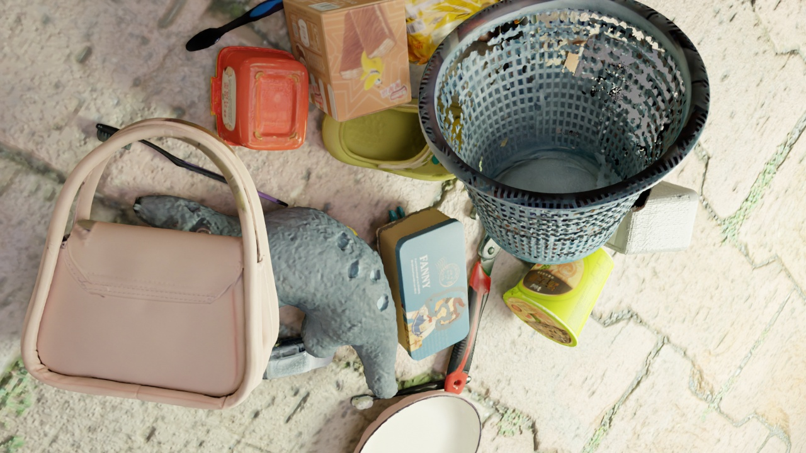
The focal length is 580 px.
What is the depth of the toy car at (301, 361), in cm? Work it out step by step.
Opposite edges: (265, 370), (332, 358)
Actual size ~ 7.6 cm
Size in pixels = sqrt((332 - 265)**2 + (370 - 358)**2) = 68 px
Depth = focal length * actual size / size in pixels = 580 * 7.6 / 68 = 64.8 cm
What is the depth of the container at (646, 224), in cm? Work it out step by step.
Opposite edges: (604, 245), (689, 244)
Actual size ~ 11.8 cm
Size in pixels = sqrt((689 - 604)**2 + (245 - 244)**2) = 85 px
Depth = focal length * actual size / size in pixels = 580 * 11.8 / 85 = 80.5 cm
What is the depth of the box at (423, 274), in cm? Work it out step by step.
Opposite edges: (418, 211), (427, 357)
Actual size ~ 16.9 cm
Size in pixels = sqrt((427 - 418)**2 + (357 - 211)**2) = 146 px
Depth = focal length * actual size / size in pixels = 580 * 16.9 / 146 = 67.1 cm
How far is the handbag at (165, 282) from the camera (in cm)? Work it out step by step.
Opposite edges: (149, 118), (149, 401)
Actual size ~ 23.9 cm
Size in pixels = 401 - 118 = 283 px
Depth = focal length * actual size / size in pixels = 580 * 23.9 / 283 = 49.0 cm
